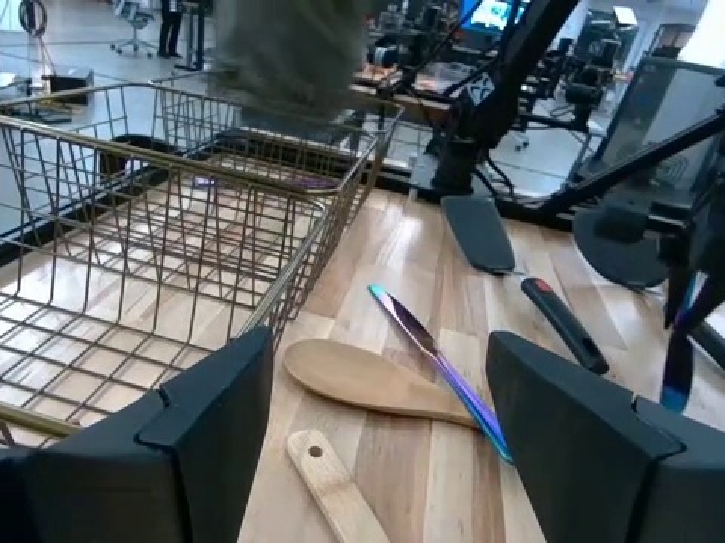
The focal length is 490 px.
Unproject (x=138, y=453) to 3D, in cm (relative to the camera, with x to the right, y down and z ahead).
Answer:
(-2.6, 2.1, 5.4)

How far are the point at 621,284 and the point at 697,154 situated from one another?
26.6cm

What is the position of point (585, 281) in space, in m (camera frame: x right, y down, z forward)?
(0.269, 0.012, 0.601)

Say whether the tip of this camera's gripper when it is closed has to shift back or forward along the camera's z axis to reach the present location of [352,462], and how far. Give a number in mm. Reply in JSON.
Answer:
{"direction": "forward", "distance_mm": 186}

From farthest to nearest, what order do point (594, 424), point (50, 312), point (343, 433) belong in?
point (50, 312) → point (343, 433) → point (594, 424)

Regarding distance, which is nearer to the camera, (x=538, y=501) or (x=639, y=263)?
(x=538, y=501)

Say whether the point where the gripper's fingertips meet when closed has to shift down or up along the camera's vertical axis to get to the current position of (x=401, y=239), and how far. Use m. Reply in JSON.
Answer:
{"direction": "up", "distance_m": 0.061}

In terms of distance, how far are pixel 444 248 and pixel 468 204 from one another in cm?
8.6

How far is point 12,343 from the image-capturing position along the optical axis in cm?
32.3

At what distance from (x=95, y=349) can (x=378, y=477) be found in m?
0.214

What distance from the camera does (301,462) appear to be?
11.05 inches

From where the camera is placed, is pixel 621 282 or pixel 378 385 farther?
pixel 621 282

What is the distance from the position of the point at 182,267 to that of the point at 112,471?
17.21 inches

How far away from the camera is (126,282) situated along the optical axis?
1.350 feet

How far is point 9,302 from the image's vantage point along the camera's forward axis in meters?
0.360

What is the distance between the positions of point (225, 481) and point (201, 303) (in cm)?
35.5

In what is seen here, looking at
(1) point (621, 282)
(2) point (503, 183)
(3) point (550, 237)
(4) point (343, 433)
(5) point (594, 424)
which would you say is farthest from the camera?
(2) point (503, 183)

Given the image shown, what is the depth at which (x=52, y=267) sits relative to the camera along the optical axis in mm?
410

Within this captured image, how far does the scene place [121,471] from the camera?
0.144ft

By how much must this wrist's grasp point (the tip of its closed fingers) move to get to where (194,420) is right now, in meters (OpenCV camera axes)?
(-0.028, -0.001, -0.046)

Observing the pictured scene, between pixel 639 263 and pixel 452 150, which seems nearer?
pixel 639 263

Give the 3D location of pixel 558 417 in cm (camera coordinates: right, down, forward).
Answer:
(3.2, 2.4, 8.0)

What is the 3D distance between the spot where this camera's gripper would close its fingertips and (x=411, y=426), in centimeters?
24.0

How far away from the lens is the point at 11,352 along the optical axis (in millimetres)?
316

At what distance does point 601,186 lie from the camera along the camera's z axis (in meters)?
0.714

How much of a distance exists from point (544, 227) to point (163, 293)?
58.1 cm

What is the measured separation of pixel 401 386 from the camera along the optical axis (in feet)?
1.161
